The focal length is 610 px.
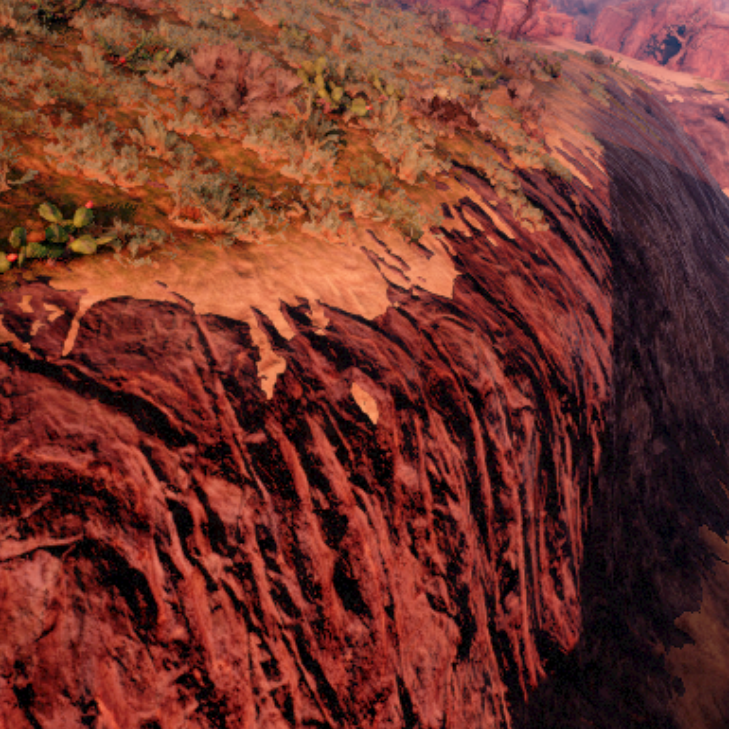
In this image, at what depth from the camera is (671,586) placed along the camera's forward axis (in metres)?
8.58

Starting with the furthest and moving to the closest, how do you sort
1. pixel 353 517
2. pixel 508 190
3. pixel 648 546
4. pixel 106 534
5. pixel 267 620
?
1. pixel 648 546
2. pixel 508 190
3. pixel 353 517
4. pixel 267 620
5. pixel 106 534

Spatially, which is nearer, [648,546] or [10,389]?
[10,389]

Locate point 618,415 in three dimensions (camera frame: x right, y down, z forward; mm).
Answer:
(3511, 672, 8207)

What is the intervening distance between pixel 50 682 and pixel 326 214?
4.23 meters

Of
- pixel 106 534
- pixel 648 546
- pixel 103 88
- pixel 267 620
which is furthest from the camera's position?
pixel 648 546

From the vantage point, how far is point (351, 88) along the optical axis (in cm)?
857

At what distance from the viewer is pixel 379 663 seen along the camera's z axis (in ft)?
15.4

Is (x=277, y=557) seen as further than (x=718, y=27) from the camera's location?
No

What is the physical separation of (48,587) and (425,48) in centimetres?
1275

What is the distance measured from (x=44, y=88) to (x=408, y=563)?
5.70 m

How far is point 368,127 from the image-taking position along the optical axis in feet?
24.6

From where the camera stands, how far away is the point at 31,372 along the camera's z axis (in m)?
3.83

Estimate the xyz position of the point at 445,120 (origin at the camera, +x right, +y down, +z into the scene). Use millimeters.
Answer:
(1177, -3512, 8228)

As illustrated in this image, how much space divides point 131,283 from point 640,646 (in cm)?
718

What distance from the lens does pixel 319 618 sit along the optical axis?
439cm

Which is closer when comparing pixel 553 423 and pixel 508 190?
pixel 553 423

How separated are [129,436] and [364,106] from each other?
5.37 metres

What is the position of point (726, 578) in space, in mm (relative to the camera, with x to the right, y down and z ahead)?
(5410, 3136, 9049)

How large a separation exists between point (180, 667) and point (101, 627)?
0.54 metres

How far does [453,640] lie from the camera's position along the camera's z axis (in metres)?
5.25

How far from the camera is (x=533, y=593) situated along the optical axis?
20.6ft

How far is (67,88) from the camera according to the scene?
20.0ft
